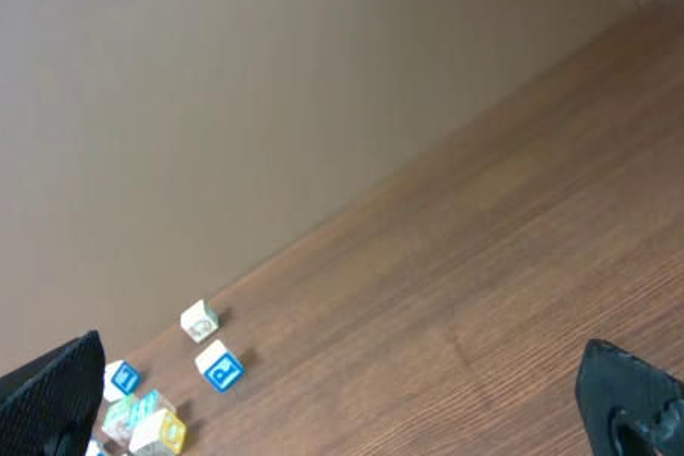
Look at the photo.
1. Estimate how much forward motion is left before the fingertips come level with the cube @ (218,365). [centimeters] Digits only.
26.8
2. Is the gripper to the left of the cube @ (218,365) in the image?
No.
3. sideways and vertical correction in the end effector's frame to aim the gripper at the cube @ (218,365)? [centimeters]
left: 11.4; down: 27.0
